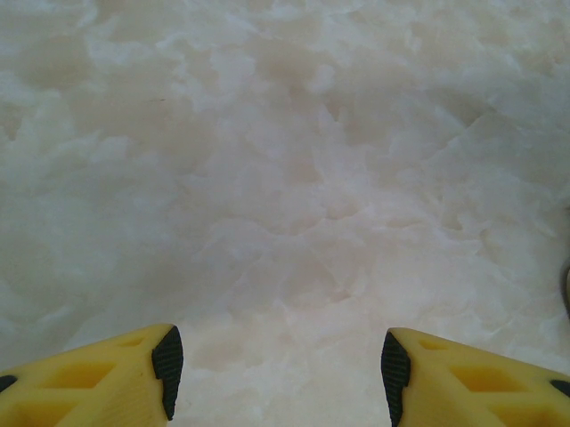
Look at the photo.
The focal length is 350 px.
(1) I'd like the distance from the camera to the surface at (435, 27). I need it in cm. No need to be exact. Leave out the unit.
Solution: 26
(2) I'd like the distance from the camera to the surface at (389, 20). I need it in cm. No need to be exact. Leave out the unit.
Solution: 25
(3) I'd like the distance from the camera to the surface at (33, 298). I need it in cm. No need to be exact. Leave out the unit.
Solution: 16
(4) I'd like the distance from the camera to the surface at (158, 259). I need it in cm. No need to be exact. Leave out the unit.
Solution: 17
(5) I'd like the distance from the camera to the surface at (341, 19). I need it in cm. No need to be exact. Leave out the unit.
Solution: 24
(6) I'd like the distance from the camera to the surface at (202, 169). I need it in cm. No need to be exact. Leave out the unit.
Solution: 19
